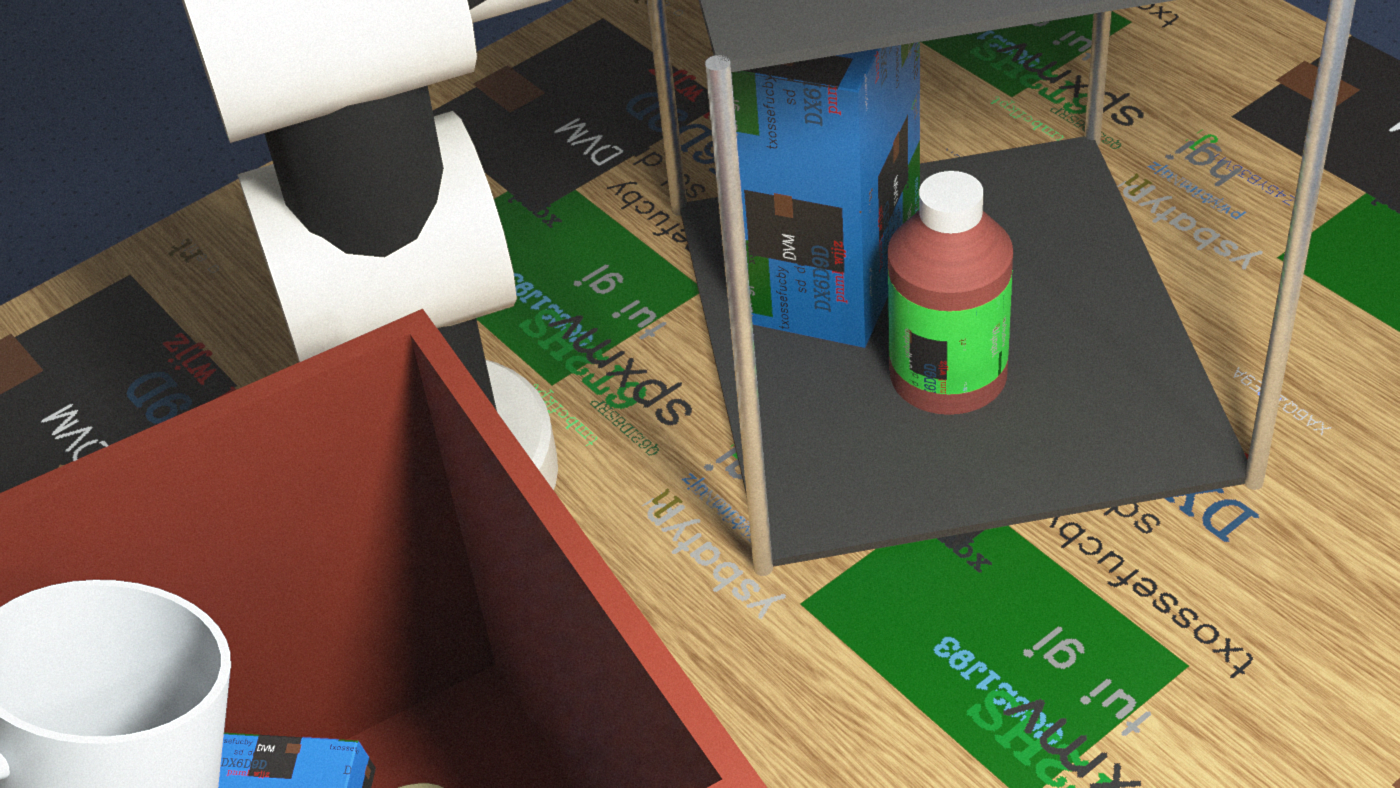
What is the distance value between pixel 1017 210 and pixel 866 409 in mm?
173

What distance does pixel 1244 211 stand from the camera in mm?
1104

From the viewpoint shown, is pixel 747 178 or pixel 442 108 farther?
pixel 442 108

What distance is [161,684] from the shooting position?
686mm

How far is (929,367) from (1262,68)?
1.152 feet

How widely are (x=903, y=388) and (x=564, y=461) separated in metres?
0.18

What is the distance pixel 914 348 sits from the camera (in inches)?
38.78

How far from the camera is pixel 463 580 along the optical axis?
87.8 cm

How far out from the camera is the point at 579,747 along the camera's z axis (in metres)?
0.82

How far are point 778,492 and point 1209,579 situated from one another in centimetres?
21.0

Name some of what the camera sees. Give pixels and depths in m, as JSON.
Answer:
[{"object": "bottle", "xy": [949, 299], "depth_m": 0.951}]

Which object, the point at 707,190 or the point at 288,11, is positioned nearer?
the point at 288,11

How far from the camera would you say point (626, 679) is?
0.68 metres

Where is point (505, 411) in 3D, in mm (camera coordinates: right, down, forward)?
(-97, 9, 995)

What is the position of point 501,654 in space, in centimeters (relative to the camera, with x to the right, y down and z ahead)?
(-9.0, 11.8, 90.0)

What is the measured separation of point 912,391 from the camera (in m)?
1.01

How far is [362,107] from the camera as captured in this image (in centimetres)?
78.2

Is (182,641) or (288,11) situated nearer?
(182,641)
